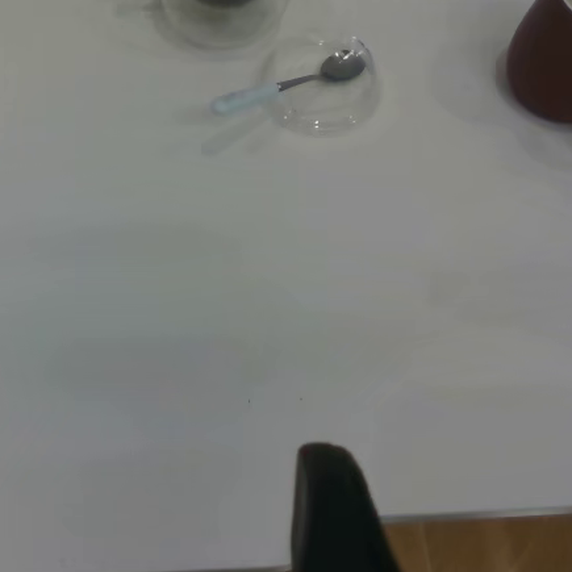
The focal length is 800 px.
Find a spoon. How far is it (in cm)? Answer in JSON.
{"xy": [345, 66], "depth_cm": 59.3}
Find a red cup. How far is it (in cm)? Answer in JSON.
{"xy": [543, 57], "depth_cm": 54.7}
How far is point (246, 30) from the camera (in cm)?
61.2
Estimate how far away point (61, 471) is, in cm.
46.6
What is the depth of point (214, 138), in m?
0.569
